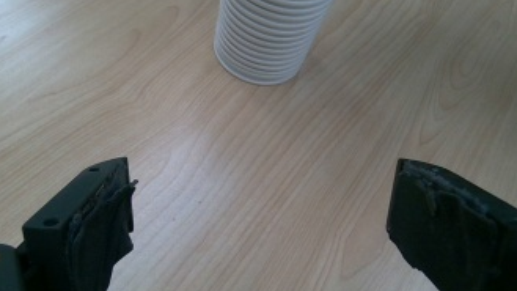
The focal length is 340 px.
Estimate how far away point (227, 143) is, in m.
0.231
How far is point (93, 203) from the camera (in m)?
0.075
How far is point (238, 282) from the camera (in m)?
0.192
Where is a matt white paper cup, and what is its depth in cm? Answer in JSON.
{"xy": [271, 18], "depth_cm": 20.8}
